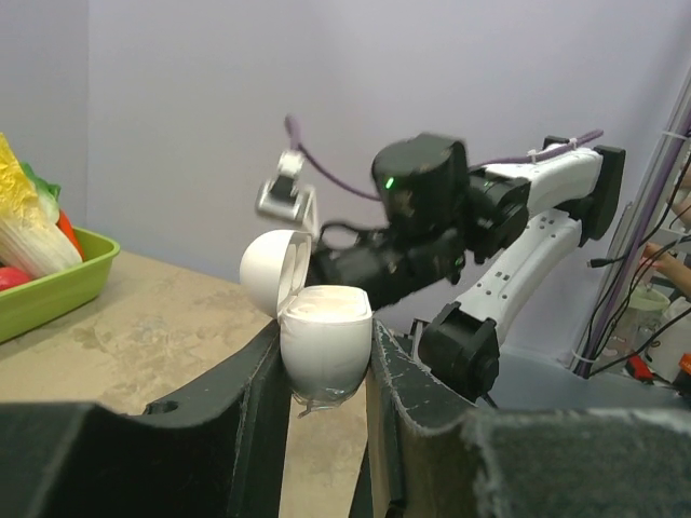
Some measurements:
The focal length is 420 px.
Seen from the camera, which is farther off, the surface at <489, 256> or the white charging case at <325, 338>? surface at <489, 256>
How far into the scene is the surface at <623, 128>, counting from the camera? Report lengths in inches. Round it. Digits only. 25
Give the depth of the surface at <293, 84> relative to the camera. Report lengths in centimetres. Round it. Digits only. 73
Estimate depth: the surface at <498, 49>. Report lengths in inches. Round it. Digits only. 26
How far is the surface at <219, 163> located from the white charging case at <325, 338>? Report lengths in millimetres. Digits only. 764
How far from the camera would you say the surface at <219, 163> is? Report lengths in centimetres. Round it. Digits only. 80
